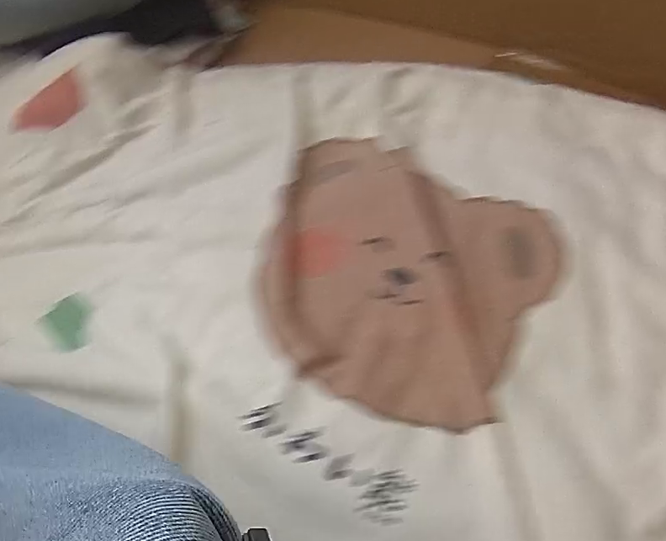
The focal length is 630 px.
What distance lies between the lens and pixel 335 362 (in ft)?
1.104

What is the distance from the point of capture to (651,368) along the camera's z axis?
0.294 meters

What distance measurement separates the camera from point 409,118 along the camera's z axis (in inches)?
17.75

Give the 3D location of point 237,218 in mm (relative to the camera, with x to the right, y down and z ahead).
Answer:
(-64, -36, 423)

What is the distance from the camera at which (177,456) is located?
1.038ft

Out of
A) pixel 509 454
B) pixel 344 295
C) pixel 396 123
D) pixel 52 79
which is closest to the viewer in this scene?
pixel 509 454

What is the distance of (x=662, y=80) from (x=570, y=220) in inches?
6.93

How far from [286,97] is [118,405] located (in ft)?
0.918

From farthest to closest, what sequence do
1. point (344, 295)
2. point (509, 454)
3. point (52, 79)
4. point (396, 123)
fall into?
point (52, 79) → point (396, 123) → point (344, 295) → point (509, 454)

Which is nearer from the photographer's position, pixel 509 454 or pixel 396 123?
pixel 509 454

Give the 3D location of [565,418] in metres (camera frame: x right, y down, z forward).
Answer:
(0.117, 0.068, 0.288)

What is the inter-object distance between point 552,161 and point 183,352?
269 millimetres

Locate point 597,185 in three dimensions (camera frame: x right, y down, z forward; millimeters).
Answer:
(171, -61, 379)

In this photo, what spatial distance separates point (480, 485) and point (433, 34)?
432mm

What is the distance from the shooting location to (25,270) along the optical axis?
1.464 feet

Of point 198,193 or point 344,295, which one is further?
point 198,193

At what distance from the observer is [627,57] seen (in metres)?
0.436

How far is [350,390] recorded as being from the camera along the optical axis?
32.3cm

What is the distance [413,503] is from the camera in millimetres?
278

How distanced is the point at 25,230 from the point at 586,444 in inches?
17.21

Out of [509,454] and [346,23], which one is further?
[346,23]

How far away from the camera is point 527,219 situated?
0.372m

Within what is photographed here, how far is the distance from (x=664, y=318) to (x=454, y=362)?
124mm
